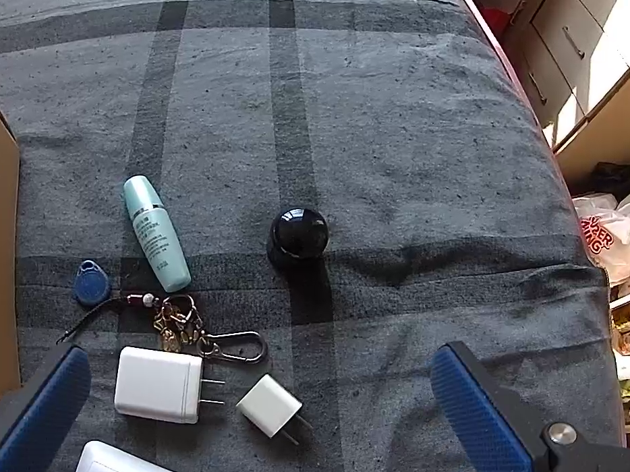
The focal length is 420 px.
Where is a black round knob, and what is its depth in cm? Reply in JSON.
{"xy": [299, 230], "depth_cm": 25.6}
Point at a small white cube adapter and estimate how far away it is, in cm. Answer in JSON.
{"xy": [157, 386], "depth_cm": 22.4}
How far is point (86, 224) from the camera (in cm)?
28.7
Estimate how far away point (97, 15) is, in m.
0.393
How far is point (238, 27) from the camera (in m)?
0.387
